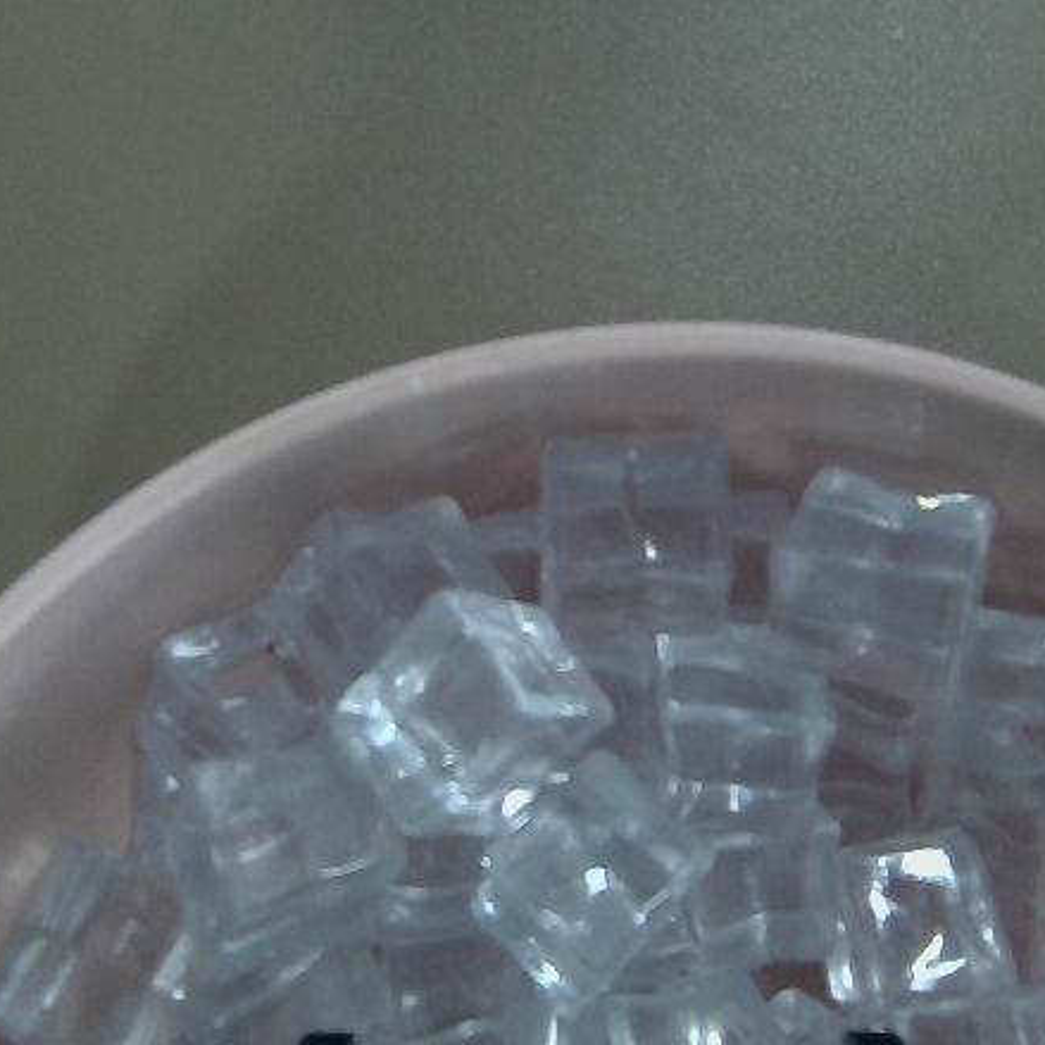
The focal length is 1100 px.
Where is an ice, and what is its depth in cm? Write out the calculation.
Position in the image: (477, 701)
Edges: (383, 800), (553, 626)
Apparent size = √((553 − 383)² + (800 − 626)²) = 243 px
Physical size ≈ 3.0 cm
Distance from the camera = focal length × physical size ÷ apparent size = 1100 × 3.0 ÷ 243 = 13.6 cm
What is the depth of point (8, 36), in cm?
20.8
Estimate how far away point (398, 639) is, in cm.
13.7
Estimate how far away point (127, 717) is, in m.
0.14
